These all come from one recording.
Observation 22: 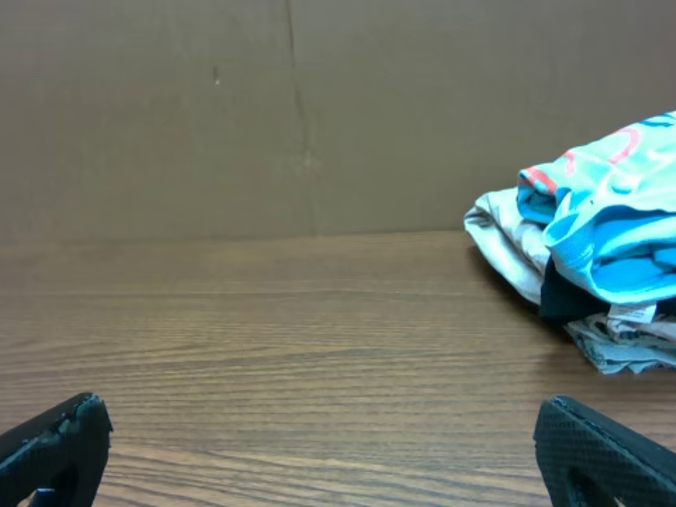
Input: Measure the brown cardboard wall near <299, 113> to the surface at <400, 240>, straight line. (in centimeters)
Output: Roughly 21.0 centimetres.
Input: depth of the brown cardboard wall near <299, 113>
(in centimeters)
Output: Roughly 56.6 centimetres.
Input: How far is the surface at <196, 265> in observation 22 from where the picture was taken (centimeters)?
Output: Roughly 59.4 centimetres.
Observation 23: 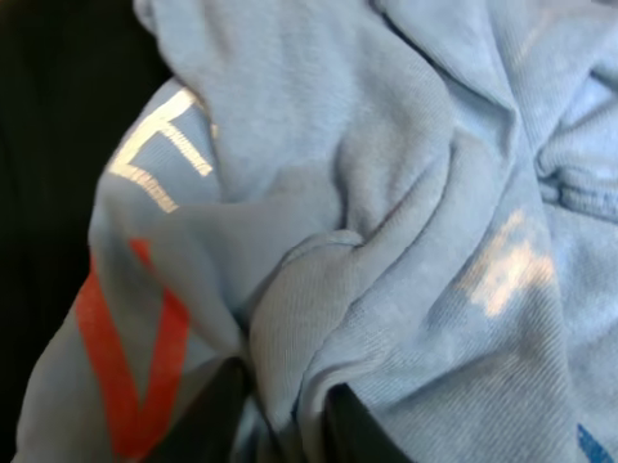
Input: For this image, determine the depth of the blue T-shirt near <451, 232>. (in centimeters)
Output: Roughly 9.7 centimetres.
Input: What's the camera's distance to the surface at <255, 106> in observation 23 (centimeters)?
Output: Roughly 10.4 centimetres.
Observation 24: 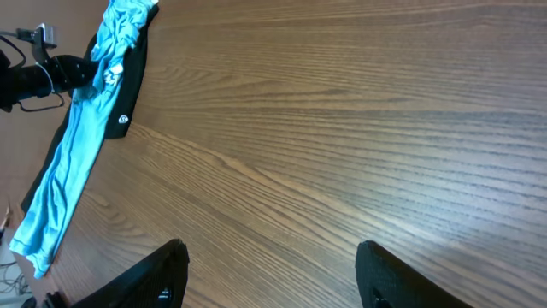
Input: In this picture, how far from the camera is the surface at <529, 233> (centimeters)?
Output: Roughly 20.9 centimetres.
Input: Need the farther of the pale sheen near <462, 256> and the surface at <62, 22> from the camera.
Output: The surface at <62, 22>.
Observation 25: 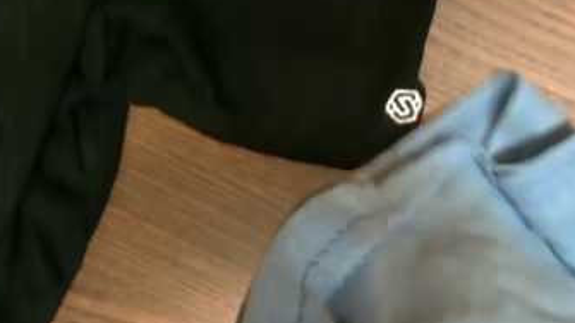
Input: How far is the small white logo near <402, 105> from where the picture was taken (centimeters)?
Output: Roughly 27.9 centimetres.
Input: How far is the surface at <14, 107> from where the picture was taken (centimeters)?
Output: Roughly 29.9 centimetres.
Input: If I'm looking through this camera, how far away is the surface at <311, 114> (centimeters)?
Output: Roughly 29.1 centimetres.
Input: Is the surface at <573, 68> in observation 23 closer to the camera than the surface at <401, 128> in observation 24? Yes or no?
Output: Yes.
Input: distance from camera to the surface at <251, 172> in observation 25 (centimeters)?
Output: Roughly 30.7 centimetres.
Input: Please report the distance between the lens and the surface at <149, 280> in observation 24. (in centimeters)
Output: Roughly 6.8 centimetres.
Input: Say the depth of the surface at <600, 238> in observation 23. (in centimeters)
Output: Roughly 10.4 centimetres.
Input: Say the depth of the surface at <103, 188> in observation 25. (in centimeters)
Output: Roughly 31.6 centimetres.
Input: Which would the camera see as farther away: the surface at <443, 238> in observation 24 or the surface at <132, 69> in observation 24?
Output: The surface at <132, 69> in observation 24.
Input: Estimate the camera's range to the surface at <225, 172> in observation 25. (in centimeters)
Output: Roughly 30.9 centimetres.
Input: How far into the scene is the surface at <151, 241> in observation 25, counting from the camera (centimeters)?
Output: Roughly 32.0 centimetres.
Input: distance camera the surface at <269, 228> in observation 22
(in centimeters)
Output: Roughly 65.3 centimetres.
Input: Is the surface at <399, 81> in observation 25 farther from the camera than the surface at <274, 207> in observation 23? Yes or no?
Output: Yes.
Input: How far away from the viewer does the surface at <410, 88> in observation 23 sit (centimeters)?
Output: Roughly 10.4 centimetres.
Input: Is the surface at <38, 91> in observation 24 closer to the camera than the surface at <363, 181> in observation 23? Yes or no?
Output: No.
